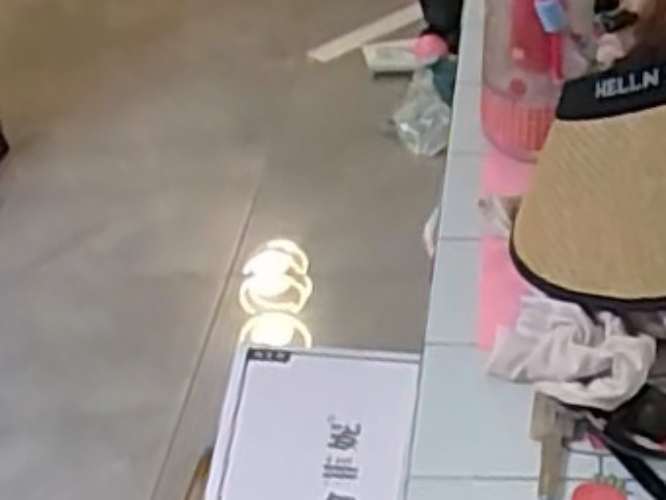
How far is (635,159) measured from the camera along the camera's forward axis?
0.658 m

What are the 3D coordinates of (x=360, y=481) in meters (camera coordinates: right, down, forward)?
(0.032, 0.237, 1.231)

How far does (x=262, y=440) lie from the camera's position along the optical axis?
4.310ft

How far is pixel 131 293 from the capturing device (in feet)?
7.974

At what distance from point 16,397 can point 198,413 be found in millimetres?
369

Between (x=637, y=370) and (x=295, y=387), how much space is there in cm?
73.4

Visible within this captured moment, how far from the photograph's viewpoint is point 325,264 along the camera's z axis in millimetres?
2609

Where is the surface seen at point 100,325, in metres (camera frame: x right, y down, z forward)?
(-0.437, 0.142, 2.386)

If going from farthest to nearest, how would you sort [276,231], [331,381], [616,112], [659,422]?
1. [276,231]
2. [331,381]
3. [616,112]
4. [659,422]

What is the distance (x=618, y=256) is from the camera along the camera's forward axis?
0.642 m

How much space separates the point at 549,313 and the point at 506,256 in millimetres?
85

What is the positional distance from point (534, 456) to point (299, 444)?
69.1 centimetres

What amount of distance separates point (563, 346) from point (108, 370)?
1733mm

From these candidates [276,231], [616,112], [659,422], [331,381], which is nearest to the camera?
[659,422]

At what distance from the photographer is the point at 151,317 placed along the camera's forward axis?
237.2 cm

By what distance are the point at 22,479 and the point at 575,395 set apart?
1.641 meters

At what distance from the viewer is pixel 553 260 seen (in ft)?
2.245

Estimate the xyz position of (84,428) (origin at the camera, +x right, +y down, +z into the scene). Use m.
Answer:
(-0.423, 0.310, 2.182)

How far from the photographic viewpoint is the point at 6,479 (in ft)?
6.947

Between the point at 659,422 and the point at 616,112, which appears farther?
the point at 616,112

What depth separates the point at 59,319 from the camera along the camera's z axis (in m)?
2.421

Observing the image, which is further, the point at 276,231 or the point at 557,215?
the point at 276,231

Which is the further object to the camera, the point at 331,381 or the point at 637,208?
the point at 331,381
